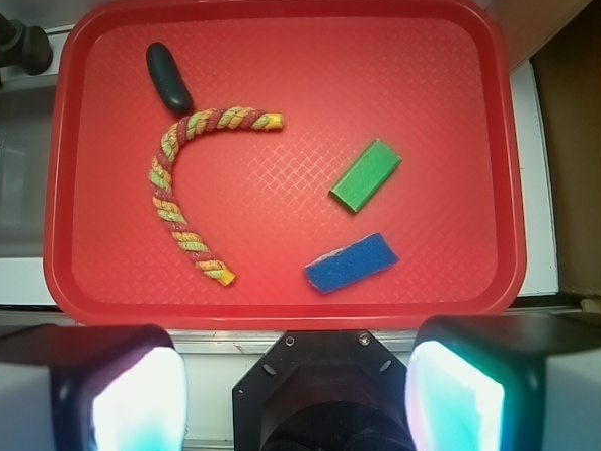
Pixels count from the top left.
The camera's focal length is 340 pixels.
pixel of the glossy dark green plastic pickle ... (169,76)
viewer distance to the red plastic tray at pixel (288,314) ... 27.8cm
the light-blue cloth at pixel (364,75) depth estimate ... no light-blue cloth in view
